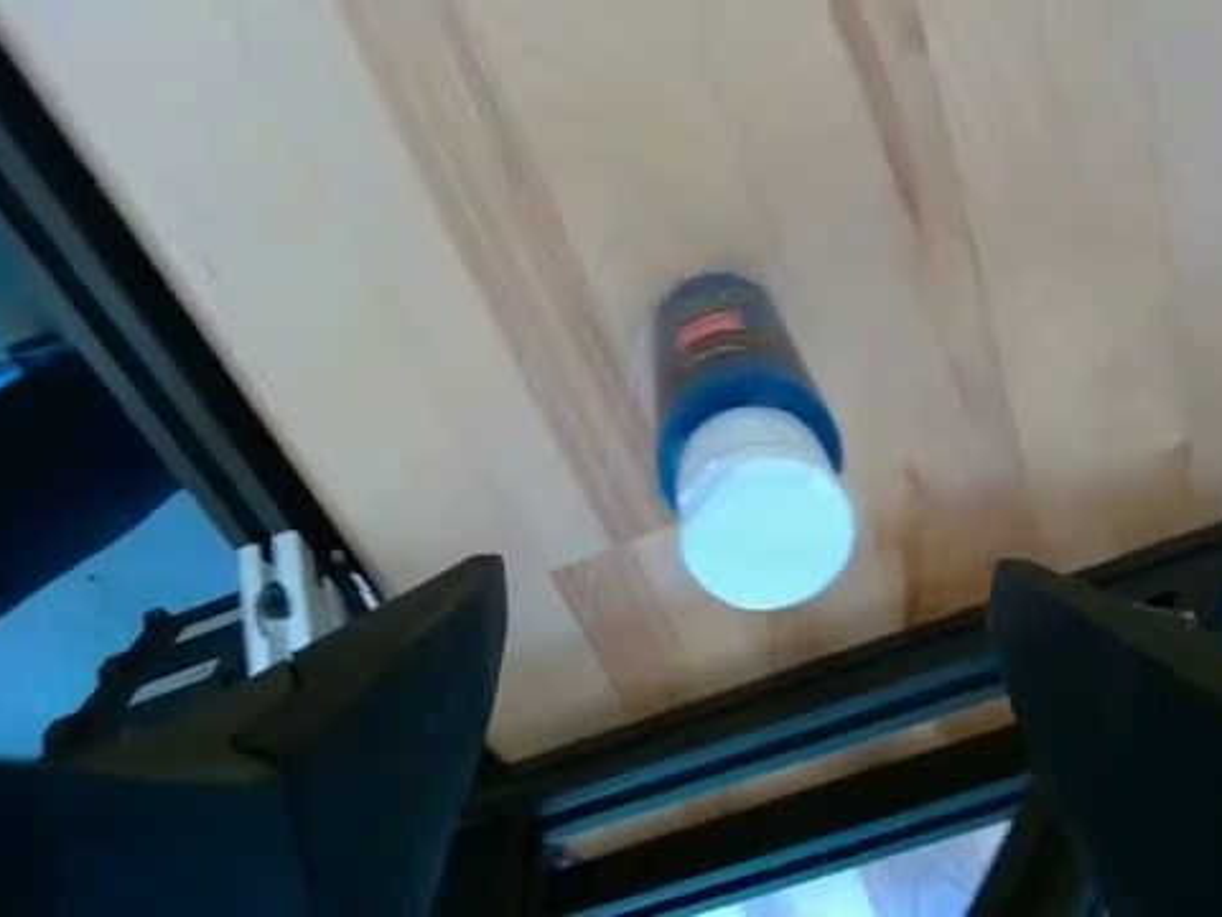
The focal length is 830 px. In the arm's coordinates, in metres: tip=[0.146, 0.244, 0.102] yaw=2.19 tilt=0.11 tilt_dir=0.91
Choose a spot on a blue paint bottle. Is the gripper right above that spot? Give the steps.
Blue paint bottle: at (749, 444)
Going straight down, the gripper lands at: (749, 530)
Gap right in the picture ~ 0.001 m
Gap up in the picture ~ 0.010 m
Picture right, in the arm's axes = (cos(yaw), sin(yaw)) = (cos(2.19), sin(2.19)) = (-0.580, 0.814)
Picture up, in the arm's axes = (-sin(yaw), cos(yaw)) = (-0.814, -0.580)
Move = gap right * picture right + gap up * picture up = 0.001 * (-0.580, 0.814) + 0.010 * (-0.814, -0.580) = (-0.009, -0.005) m
Target = tip + move = (0.146, 0.244) + (-0.009, -0.005) = (0.137, 0.239) m
Distance to move = sqrt((-0.009)**2 + (-0.005)**2) = 0.010 m
Lined up (within 0.02 m)? 0.010 < 0.02, so yes
